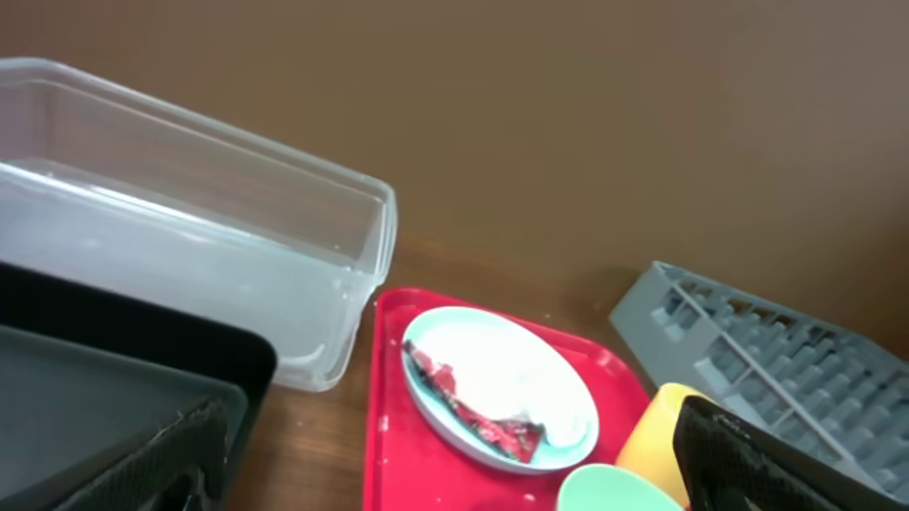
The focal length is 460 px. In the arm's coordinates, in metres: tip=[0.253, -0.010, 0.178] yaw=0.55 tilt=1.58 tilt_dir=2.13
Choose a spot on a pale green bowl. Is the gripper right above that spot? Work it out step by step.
Pale green bowl: at (601, 488)
Where the gripper would land: below the picture
Gap right in the picture ≈ 0.175 m
Gap up in the picture ≈ 0.144 m
Picture right, in the arm's axes = (cos(yaw), sin(yaw)) = (cos(0.55), sin(0.55)) = (0.853, 0.523)
Picture up, in the arm's axes = (-sin(yaw), cos(yaw)) = (-0.523, 0.853)
Move = gap right · picture right + gap up · picture up = 0.175 · (0.853, 0.523) + 0.144 · (-0.523, 0.853) = (0.074, 0.214) m
New position = tip + move = (0.253, -0.010) + (0.074, 0.214) = (0.327, 0.204) m
Distance to move = √(0.074² + 0.214²) = 0.226 m
Lined up (within 0.02 m)? 0.226 ≥ 0.02, so no
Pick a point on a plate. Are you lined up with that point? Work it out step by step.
Plate: at (500, 335)
Where the gripper would land: below the picture
Gap right in the picture ≈ 0.126 m
Gap up in the picture ≈ 0.325 m
Picture right, in the arm's axes = (cos(yaw), sin(yaw)) = (cos(0.55), sin(0.55)) = (0.853, 0.523)
Picture up, in the arm's axes = (-sin(yaw), cos(yaw)) = (-0.523, 0.853)
Move = gap right · picture right + gap up · picture up = 0.126 · (0.853, 0.523) + 0.325 · (-0.523, 0.853) = (-0.062, 0.343) m
New position = tip + move = (0.253, -0.010) + (-0.062, 0.343) = (0.191, 0.333) m
Distance to move = √((-0.062)² + 0.343²) = 0.349 m
Lined up (within 0.02 m)? 0.349 ≥ 0.02, so no
